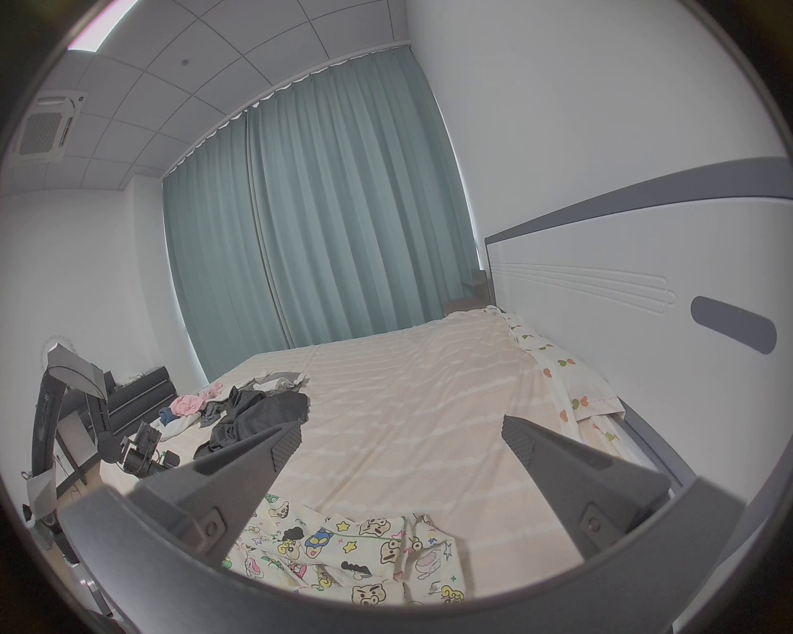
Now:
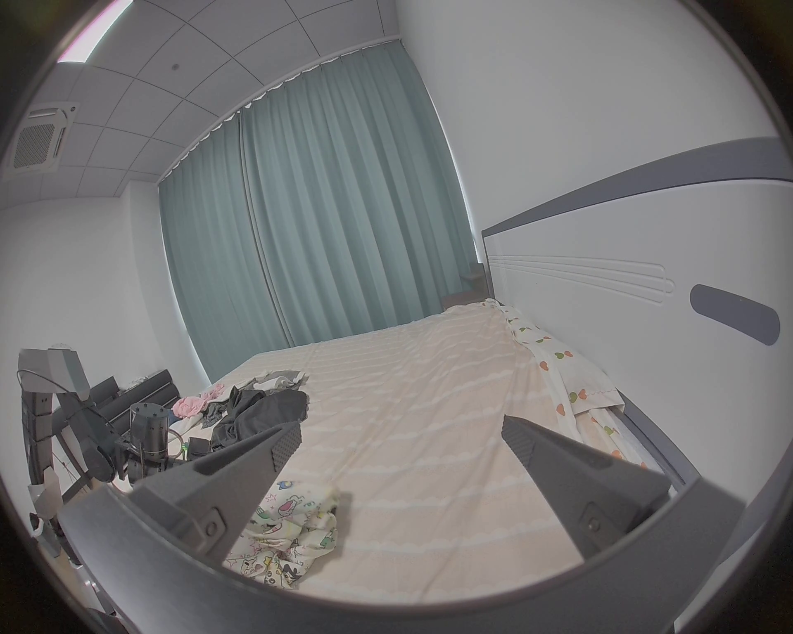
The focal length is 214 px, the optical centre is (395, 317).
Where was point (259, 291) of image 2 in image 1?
[260, 291]
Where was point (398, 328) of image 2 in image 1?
[399, 332]
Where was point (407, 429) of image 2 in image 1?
[411, 434]
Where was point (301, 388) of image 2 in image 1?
[302, 390]
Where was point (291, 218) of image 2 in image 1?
[295, 219]
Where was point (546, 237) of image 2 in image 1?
[551, 246]
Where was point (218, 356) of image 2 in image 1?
[217, 355]
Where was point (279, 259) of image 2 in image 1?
[281, 259]
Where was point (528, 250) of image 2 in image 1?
[532, 258]
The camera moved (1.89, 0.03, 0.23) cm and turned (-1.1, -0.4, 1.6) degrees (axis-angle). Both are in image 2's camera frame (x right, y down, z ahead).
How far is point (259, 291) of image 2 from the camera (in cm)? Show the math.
Match in image 1: (260, 291)
Lens distortion: too large to triangulate
Depth: about 176.7 cm
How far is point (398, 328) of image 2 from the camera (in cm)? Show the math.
Match in image 1: (399, 332)
Lens distortion: small
Without the rotation = (399, 332) rotated by (1.1, 0.4, -1.6) degrees = (401, 328)
Shift in x = 401 - 398 = 3 px, too small to triangulate
Depth: about 135.3 cm
